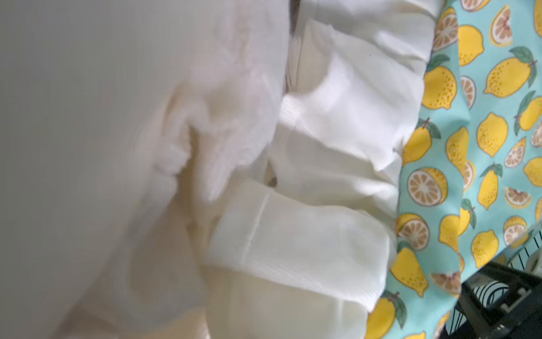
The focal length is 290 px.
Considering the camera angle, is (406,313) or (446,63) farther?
(446,63)

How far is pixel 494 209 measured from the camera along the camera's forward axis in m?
0.20

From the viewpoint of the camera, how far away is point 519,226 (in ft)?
0.71

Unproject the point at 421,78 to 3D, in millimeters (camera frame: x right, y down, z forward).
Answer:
(72, -40, 142)

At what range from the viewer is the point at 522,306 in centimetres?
21.3

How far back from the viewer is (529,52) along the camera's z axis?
0.575ft

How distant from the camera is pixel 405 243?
0.441 feet

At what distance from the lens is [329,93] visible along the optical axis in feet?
0.38

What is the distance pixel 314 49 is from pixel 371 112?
3.3 centimetres

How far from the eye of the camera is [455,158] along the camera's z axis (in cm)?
14.8

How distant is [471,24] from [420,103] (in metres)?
0.05

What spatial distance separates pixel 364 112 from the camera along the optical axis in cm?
12.3

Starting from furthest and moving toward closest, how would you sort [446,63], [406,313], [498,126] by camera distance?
1. [498,126]
2. [446,63]
3. [406,313]

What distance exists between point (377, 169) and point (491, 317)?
8.00 inches

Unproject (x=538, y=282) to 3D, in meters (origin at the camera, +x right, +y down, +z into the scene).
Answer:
(0.220, 0.087, 0.218)

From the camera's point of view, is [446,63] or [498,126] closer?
[446,63]

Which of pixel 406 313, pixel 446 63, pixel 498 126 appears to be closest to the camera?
pixel 406 313

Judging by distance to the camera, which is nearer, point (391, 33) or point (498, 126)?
point (391, 33)

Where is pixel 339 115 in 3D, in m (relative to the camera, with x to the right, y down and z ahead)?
(0.028, -0.020, 0.119)

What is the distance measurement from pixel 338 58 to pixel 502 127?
133 mm

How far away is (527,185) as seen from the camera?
21.3 cm

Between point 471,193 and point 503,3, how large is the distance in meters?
0.10

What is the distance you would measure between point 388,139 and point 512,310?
203 millimetres
